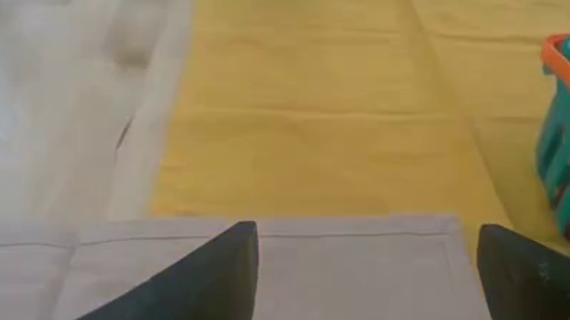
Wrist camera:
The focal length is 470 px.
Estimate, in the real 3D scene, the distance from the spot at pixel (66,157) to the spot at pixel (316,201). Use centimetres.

approximately 16.9cm

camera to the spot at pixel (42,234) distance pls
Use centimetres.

approximately 27.7cm

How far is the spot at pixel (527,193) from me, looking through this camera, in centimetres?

approximately 30.0cm

